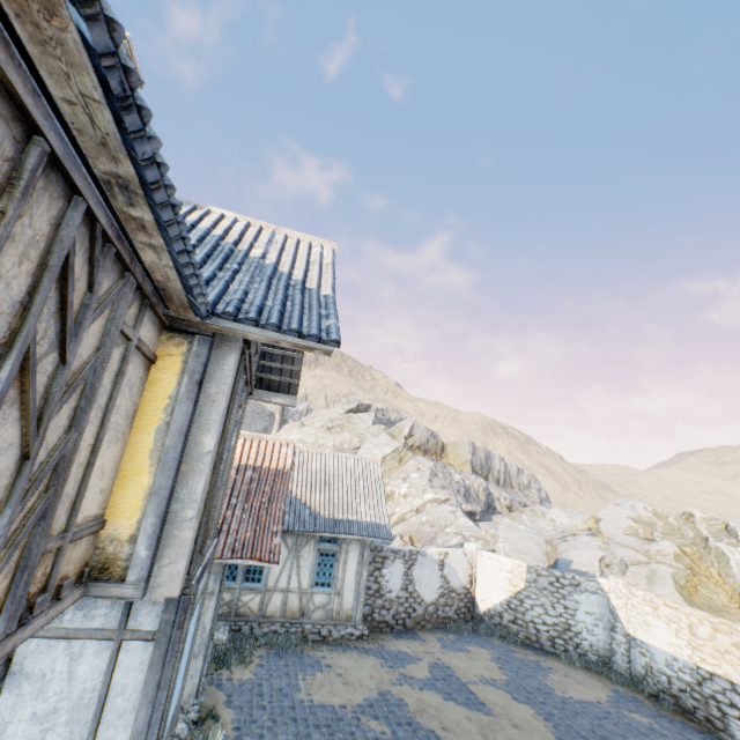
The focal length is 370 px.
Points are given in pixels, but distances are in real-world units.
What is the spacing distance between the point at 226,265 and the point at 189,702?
9194 millimetres

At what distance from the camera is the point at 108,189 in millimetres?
2268

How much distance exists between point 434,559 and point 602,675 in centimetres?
672

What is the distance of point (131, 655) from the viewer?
4.11 meters

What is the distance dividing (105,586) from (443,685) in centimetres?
1126

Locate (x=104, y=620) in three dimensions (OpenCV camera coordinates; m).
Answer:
(-2.96, 2.79, 4.12)

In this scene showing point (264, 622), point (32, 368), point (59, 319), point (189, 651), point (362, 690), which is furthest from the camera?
point (264, 622)

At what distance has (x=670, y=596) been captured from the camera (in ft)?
46.8

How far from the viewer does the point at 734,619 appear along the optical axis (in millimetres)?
13500

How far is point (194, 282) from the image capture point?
11.0ft

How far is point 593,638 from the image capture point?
45.8 ft

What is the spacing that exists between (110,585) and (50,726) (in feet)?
5.42

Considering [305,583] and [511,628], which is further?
[511,628]

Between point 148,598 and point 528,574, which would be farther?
point 528,574

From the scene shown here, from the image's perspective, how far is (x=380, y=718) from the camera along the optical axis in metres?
8.98

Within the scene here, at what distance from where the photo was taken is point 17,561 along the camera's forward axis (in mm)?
2488

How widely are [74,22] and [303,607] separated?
15.2 m

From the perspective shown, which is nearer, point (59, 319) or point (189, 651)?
point (59, 319)

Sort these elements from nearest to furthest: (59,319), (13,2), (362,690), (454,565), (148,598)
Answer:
1. (13,2)
2. (59,319)
3. (148,598)
4. (362,690)
5. (454,565)

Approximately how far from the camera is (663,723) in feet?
34.5

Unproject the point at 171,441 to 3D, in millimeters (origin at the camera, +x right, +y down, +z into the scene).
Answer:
(-2236, 802, 4172)

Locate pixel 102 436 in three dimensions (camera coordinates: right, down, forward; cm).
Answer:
(-239, 59, 330)

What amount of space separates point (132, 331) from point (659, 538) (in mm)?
25001
